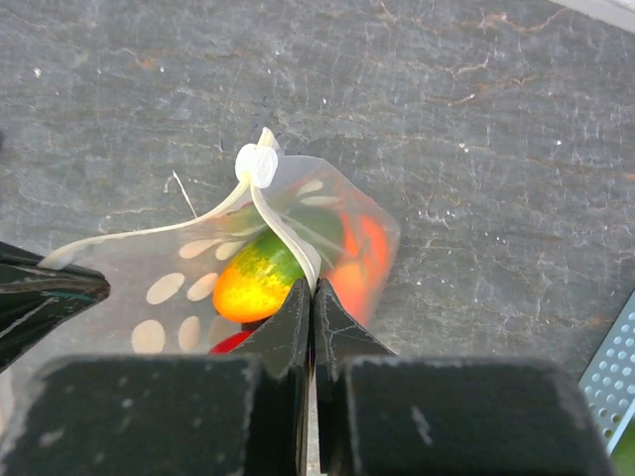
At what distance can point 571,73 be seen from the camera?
0.44 meters

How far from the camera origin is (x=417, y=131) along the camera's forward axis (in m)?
0.43

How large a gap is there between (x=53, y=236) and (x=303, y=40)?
0.36 metres

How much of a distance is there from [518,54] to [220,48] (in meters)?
0.34

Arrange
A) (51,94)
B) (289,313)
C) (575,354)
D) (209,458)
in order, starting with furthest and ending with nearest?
(51,94)
(575,354)
(289,313)
(209,458)

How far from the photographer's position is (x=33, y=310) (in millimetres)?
175

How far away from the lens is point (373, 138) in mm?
432

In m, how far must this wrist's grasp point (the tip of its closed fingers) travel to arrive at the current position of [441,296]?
0.30

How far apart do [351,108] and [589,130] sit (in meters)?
0.27

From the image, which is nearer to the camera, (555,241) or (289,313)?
(289,313)

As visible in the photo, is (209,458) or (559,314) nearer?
(209,458)

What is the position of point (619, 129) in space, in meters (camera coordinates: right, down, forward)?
(0.343, -0.125, 0.435)

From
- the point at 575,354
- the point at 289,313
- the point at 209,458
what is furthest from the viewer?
the point at 575,354

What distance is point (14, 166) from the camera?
0.43 meters

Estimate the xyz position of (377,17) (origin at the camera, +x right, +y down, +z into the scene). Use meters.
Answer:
(0.070, -0.259, 0.448)

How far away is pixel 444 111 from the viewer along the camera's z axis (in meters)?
0.44

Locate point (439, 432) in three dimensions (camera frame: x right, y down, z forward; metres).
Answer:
(0.010, 0.015, 0.030)

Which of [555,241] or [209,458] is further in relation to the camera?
[555,241]

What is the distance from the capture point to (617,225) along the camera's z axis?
0.42 metres

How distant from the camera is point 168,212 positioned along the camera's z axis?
0.42 m

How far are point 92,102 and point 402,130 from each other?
13.87 inches

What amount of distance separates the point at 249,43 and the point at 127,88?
0.15m

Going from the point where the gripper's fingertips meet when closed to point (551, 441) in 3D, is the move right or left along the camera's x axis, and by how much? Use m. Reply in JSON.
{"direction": "right", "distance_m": 0.020}

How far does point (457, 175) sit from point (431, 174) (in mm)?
30

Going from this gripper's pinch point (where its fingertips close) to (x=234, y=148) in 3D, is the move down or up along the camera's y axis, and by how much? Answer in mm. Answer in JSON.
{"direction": "up", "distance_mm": 118}

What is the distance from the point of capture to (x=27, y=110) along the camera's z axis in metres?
0.43

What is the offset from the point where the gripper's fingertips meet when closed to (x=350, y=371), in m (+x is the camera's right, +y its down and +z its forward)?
(0.005, -0.004, -0.113)
